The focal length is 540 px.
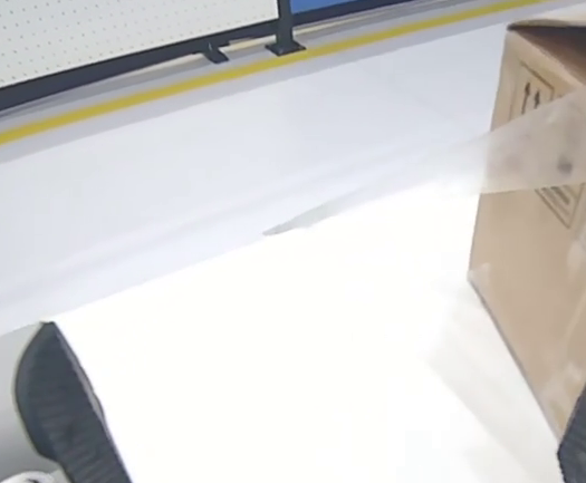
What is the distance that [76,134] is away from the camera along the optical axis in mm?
2014

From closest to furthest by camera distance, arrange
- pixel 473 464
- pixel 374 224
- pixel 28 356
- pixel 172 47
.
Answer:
pixel 28 356 < pixel 473 464 < pixel 374 224 < pixel 172 47

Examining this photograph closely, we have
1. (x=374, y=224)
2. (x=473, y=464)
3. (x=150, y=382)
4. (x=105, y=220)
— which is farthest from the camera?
(x=105, y=220)

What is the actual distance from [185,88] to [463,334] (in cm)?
209.1

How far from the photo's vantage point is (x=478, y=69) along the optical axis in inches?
87.77

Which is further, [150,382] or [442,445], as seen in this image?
[150,382]

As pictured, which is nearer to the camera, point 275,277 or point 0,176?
point 275,277

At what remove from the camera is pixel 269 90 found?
2.18 meters

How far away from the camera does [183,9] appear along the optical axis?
2.25 metres

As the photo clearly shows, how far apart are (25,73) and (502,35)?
1965mm

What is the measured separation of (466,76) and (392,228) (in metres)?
1.98

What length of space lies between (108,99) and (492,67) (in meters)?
1.51

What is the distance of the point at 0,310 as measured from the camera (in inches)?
52.33

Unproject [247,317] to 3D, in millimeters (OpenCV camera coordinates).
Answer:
(-30, 50, 354)

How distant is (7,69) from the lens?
204.6cm

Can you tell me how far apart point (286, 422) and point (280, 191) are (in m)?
1.38

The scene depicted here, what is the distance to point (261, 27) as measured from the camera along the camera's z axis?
2430 millimetres

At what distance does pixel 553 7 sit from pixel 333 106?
149.6cm

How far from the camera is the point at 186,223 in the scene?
1552 mm

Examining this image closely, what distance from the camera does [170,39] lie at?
2.28 m

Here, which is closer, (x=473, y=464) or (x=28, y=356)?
(x=28, y=356)

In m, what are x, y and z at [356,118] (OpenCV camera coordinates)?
(0.228, -0.427, 1.977)

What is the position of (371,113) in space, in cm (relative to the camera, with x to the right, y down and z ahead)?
(28.2, -45.1, 199.7)
